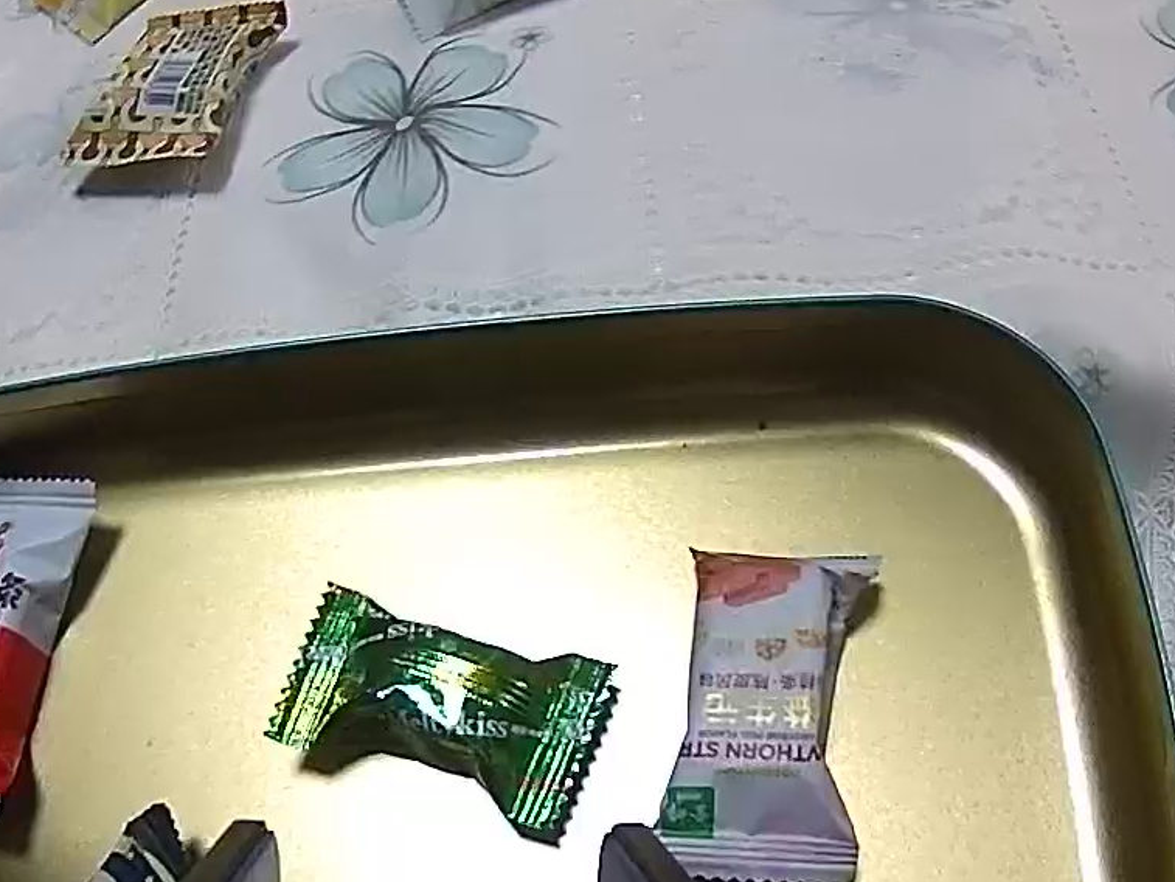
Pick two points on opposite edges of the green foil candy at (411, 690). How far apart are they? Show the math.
Physical size ≈ 5.9 cm
Opposite edges: (301, 648), (590, 758)
Apparent size = √((590 - 301)² + (758 - 648)²) = 309 px
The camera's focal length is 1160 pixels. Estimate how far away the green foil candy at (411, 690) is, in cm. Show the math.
Depth = focal length · physical size / apparent size = 1160 · 5.9 / 309 = 22.1 cm
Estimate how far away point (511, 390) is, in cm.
23.5
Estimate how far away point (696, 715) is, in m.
0.198
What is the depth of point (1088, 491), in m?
0.186
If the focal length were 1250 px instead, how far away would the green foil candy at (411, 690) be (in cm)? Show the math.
Depth = focal length · physical size / apparent size = 1250 · 5.9 / 309 = 23.9 cm
